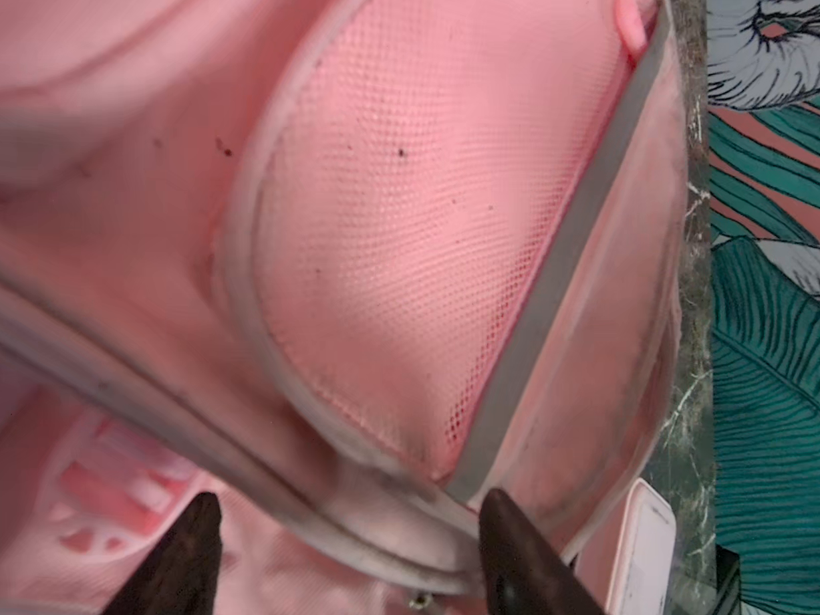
If this image is rotated 90 degrees clockwise, would the grey strip at pixel (508, 381) end up below or above the gripper?
[A] above [B] below
=> B
Suppose the bag at pixel (98, 75) and a cup placed at the exact middle of the image trade positions. Which way does the bag at pixel (98, 75) travel, right or left?
[A] right [B] left
=> A
